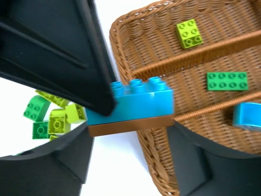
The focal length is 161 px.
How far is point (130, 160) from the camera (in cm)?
28.0
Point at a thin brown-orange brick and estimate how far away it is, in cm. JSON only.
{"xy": [134, 123], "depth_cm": 11.9}
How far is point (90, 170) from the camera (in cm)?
28.6
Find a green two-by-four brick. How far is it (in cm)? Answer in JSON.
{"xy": [227, 80], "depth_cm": 26.7}
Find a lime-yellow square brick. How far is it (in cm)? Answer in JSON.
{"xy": [189, 34], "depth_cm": 28.0}
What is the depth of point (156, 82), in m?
0.125
